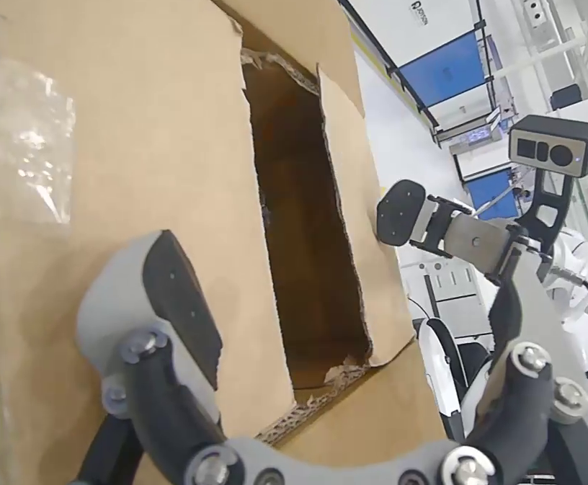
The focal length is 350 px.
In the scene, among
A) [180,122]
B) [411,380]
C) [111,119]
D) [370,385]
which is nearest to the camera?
[111,119]

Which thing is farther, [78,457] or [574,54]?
[574,54]

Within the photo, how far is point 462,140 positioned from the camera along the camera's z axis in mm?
5659

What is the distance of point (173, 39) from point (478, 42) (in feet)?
14.572

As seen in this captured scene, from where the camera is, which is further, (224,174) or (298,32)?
(298,32)

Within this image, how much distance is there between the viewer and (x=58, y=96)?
113mm

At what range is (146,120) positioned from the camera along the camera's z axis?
13.8 cm

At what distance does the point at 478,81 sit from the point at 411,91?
0.921 meters

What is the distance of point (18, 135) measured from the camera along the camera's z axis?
0.103 m

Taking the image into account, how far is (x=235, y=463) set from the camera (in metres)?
0.063

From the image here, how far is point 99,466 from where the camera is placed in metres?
0.079

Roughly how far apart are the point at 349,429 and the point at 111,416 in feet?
0.487

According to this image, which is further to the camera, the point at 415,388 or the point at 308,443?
the point at 415,388

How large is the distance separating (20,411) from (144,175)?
81mm

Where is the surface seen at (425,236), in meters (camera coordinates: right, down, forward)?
(0.117, -0.005, 0.296)

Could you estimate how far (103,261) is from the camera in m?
0.115

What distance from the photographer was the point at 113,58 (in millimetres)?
132

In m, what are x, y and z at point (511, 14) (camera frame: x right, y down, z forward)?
(3.237, -3.447, 4.668)

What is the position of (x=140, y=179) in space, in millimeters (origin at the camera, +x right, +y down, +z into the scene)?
(-55, -23, 131)

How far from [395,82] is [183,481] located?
14.968ft

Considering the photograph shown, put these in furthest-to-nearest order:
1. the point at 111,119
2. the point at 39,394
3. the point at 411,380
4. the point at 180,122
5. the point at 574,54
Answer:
the point at 574,54
the point at 411,380
the point at 180,122
the point at 111,119
the point at 39,394

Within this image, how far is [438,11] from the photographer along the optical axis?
3035 mm

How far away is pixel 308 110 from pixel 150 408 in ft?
0.930
